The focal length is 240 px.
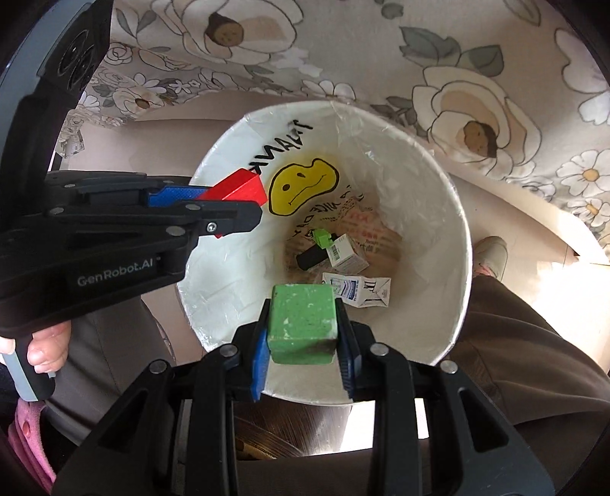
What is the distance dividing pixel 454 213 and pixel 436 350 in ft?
0.316

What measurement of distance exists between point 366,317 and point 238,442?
0.734 ft

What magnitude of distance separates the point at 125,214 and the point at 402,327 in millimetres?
238

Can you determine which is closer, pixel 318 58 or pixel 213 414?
pixel 213 414

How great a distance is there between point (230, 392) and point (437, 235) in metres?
0.174

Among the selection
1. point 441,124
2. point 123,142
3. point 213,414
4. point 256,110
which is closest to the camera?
point 213,414

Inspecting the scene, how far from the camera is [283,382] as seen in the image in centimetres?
18.4

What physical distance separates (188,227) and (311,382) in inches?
6.64

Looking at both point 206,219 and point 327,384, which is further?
point 327,384

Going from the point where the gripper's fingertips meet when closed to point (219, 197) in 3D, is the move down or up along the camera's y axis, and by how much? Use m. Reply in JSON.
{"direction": "up", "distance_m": 0.065}

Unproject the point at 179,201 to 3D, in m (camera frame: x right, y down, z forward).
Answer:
(-0.057, -0.022, 0.096)

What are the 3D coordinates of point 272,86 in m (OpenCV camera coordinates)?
(-0.025, -0.134, 0.156)

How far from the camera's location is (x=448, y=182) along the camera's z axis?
0.126m

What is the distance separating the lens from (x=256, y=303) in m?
0.289

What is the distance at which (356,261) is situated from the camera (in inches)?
14.39

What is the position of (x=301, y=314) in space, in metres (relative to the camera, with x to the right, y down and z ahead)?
(-0.001, 0.027, 0.097)

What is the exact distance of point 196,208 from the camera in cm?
9.3

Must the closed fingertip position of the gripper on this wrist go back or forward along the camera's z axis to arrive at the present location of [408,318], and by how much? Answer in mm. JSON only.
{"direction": "forward", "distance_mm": 85}

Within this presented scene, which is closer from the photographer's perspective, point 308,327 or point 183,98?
point 308,327

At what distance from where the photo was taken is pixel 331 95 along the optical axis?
0.501 ft

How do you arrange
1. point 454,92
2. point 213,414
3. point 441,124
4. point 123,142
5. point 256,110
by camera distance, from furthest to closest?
point 123,142 > point 256,110 > point 441,124 > point 454,92 > point 213,414

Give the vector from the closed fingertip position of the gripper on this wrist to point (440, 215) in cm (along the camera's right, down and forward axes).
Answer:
(10.0, -6.2, 2.1)

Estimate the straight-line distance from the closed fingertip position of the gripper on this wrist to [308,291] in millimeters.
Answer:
29

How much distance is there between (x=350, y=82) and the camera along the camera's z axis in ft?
0.420

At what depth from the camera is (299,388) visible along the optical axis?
175 mm

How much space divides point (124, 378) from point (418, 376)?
0.227m

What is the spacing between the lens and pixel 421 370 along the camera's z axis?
6.8 cm
